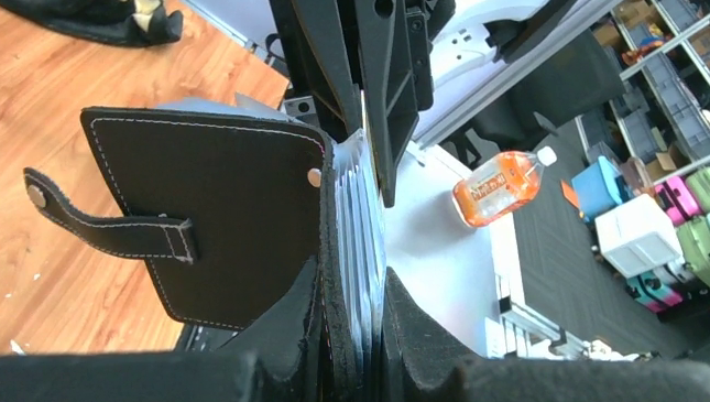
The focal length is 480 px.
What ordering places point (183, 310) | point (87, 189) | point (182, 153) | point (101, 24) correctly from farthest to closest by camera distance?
1. point (101, 24)
2. point (87, 189)
3. point (183, 310)
4. point (182, 153)

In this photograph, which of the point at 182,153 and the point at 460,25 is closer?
the point at 182,153

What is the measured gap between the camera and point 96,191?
492 mm

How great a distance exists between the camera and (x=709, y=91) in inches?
165.31

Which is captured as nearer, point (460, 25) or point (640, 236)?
point (460, 25)

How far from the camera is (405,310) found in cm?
10.1

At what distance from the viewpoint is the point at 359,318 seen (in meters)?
0.095

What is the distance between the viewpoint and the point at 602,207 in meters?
3.847

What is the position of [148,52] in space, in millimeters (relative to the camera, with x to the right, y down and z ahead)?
(-275, -198, 635)

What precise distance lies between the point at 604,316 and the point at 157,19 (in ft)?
11.162

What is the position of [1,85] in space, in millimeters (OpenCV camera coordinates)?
(-361, -118, 485)

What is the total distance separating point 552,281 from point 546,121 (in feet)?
3.779

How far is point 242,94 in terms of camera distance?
70.7cm

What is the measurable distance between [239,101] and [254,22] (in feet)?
0.756

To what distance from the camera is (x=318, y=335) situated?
92mm

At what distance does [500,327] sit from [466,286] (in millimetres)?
97

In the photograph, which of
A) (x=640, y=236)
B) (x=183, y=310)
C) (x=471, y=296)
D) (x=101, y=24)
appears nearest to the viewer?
(x=183, y=310)

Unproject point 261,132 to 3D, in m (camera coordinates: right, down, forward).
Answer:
(-0.030, -0.022, 0.152)

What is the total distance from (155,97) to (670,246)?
377.4cm

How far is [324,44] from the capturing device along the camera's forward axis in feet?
0.623

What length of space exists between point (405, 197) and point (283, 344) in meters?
0.775

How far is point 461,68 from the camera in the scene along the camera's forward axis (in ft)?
1.822
